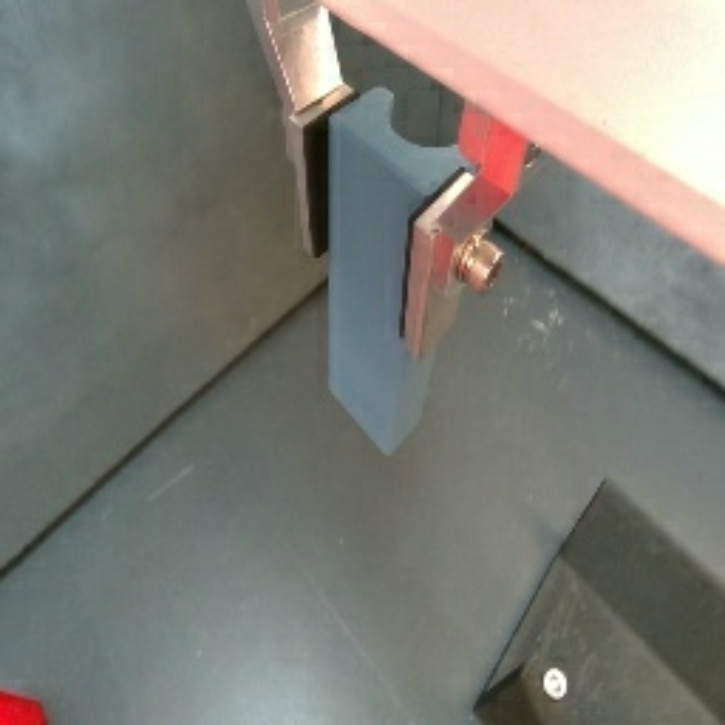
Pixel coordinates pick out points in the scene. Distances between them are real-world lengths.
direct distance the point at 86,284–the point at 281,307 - 12.0 centimetres
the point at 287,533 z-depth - 25.2 centimetres
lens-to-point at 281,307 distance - 31.3 centimetres
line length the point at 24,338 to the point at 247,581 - 15.6 centimetres
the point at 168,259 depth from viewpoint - 27.3 centimetres
